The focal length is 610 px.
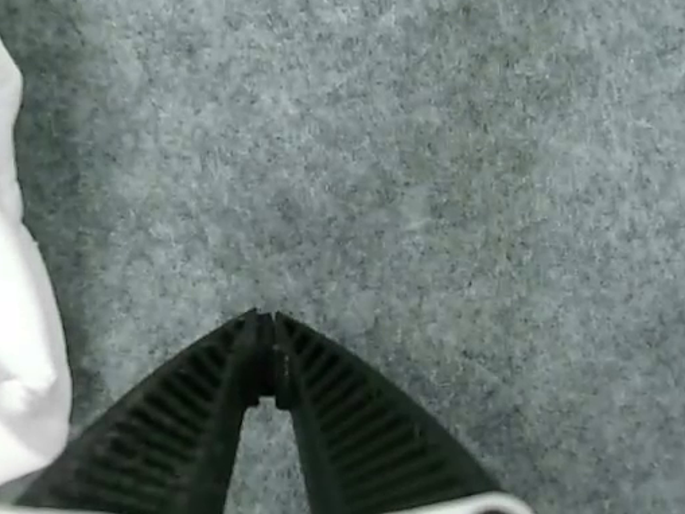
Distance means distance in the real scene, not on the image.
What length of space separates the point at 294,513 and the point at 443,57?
0.117 m

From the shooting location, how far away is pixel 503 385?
0.153 metres

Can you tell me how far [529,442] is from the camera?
6.03 inches

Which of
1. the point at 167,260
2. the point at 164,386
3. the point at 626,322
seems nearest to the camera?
the point at 164,386

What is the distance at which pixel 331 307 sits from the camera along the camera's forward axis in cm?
14.6

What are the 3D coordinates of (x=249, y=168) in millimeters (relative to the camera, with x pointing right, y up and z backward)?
(-22, 21, -145)

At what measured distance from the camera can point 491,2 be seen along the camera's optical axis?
160mm

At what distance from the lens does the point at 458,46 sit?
15.8 cm

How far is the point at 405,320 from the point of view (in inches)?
5.89

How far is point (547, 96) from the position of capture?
16.2 cm

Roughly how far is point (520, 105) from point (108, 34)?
0.103m

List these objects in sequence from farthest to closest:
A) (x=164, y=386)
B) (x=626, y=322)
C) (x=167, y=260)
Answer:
(x=626, y=322), (x=167, y=260), (x=164, y=386)

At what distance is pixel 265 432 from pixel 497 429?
5.6 centimetres

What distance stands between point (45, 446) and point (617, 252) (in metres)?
0.144

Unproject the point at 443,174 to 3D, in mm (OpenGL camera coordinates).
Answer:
(25, 21, -154)

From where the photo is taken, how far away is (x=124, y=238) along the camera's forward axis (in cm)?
13.8

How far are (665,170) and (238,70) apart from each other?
0.114 meters

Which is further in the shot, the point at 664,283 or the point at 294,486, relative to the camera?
the point at 664,283

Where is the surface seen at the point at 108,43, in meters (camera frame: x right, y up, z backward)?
(-0.055, 0.050, -0.141)

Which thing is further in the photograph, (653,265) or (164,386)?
(653,265)

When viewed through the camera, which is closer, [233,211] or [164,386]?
[164,386]

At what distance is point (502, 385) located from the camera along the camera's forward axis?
153 millimetres

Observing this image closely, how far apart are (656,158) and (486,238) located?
5.3cm
